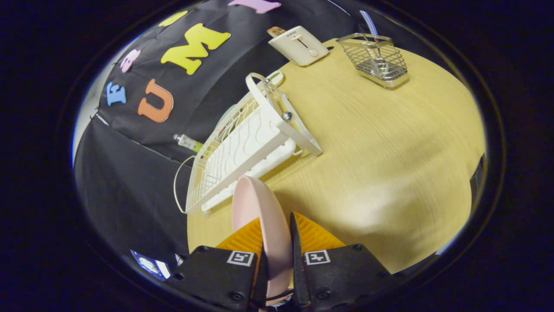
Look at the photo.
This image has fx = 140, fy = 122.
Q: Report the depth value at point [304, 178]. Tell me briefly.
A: I'd estimate 7.8 in.
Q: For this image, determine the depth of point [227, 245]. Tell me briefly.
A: Point [227, 245] sits about 3.0 in away.
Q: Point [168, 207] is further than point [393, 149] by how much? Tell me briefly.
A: 19.7 in more distance.
